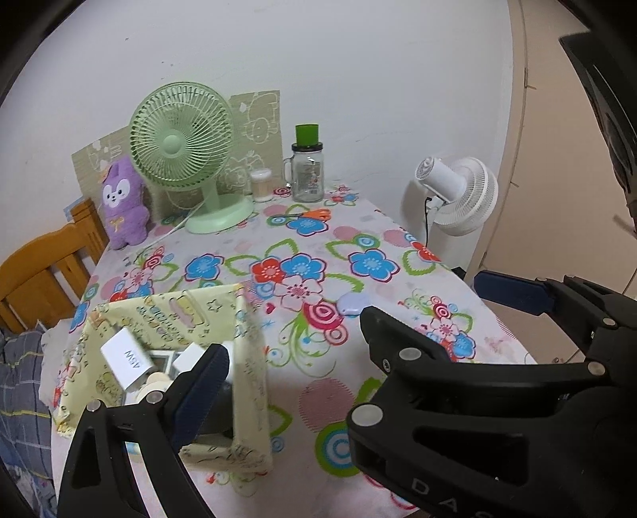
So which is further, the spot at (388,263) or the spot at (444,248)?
the spot at (444,248)

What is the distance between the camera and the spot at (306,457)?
18.5 cm, roughly.

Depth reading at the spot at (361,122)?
Maybe 61.8 cm.

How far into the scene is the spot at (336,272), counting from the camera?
I'd say 38.1 cm.

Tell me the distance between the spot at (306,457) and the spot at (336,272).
Around 26.7 cm.

